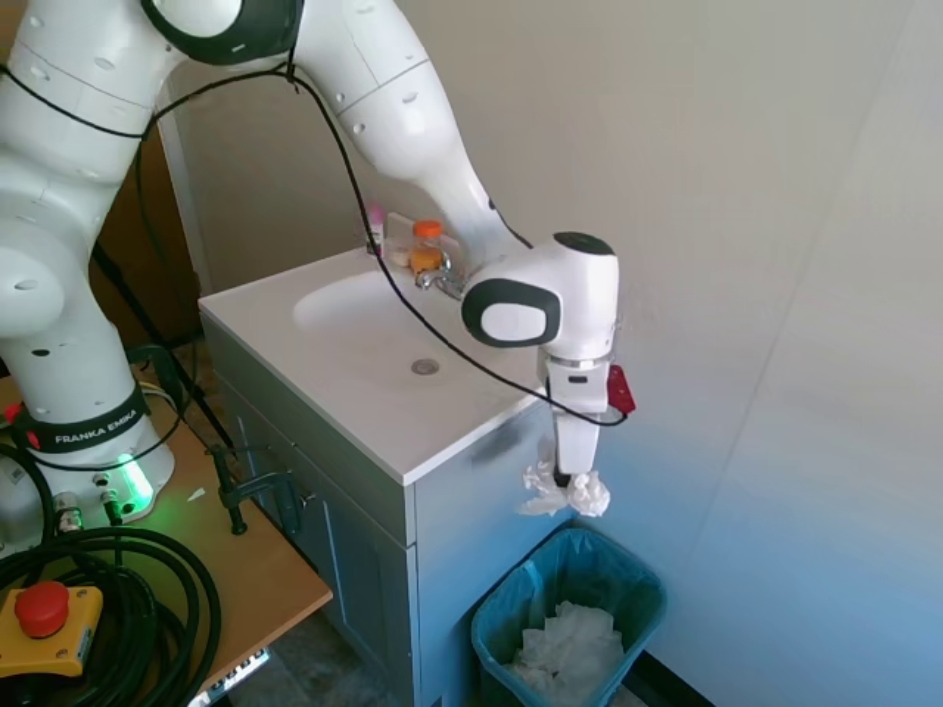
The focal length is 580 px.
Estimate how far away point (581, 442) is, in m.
0.644
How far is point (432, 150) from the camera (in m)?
0.563
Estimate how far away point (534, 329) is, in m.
0.625
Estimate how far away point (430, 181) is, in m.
0.647
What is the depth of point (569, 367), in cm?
66.2
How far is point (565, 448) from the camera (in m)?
0.648
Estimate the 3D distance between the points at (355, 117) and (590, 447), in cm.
41.6
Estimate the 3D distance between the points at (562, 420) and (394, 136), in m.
0.342
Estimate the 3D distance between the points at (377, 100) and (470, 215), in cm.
20.3
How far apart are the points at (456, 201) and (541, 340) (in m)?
0.196
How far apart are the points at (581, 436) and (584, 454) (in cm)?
2.3
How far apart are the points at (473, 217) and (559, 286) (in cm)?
14.9
